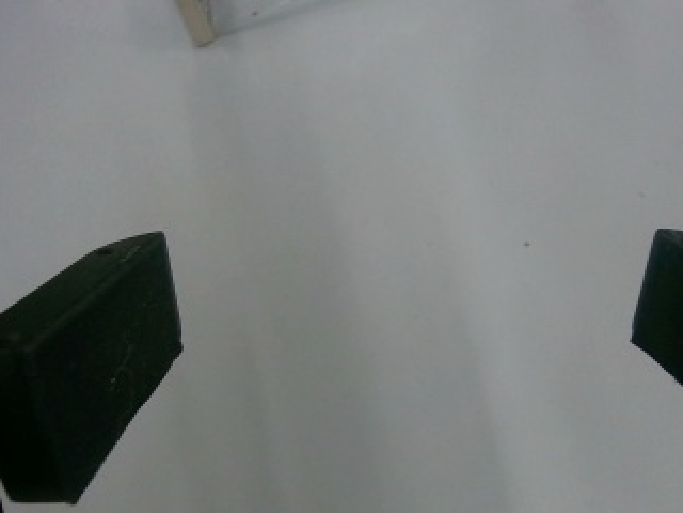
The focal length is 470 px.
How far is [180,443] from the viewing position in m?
0.238

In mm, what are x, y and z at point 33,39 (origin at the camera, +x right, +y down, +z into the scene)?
(-167, -118, 262)

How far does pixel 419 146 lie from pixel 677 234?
6.22 inches

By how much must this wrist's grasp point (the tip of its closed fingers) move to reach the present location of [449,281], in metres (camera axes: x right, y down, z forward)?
(0.036, 0.005, 0.110)

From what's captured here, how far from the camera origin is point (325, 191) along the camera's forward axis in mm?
233

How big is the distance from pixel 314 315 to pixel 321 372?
2.8 centimetres

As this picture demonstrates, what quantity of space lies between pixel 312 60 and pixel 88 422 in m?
0.213

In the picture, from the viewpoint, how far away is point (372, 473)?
0.223m

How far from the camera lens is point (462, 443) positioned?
8.54 inches

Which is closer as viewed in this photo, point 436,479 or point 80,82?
point 436,479

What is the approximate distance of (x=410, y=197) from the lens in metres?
0.227

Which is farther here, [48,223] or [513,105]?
[48,223]

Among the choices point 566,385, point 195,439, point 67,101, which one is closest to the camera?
point 566,385

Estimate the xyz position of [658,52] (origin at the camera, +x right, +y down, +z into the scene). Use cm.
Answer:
(15.3, -9.9, 21.3)

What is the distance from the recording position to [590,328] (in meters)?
0.211

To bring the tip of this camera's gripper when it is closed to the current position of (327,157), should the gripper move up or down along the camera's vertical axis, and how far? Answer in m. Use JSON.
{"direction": "up", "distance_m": 0.056}

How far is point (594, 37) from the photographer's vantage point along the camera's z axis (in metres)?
0.218

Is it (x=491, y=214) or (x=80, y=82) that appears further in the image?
(x=80, y=82)

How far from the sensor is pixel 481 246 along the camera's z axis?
0.221 meters

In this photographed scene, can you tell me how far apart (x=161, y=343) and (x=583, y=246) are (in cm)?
19.7

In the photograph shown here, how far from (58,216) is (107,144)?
0.152 feet

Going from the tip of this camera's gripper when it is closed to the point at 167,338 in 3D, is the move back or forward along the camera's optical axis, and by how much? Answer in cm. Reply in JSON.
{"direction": "back", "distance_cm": 2.6}

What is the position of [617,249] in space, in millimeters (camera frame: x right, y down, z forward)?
(131, -4, 211)

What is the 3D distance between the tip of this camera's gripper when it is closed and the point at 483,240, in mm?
122

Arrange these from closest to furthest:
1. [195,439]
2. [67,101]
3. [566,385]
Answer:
[566,385] < [195,439] < [67,101]

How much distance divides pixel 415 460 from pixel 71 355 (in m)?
0.192

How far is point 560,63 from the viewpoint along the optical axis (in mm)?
220
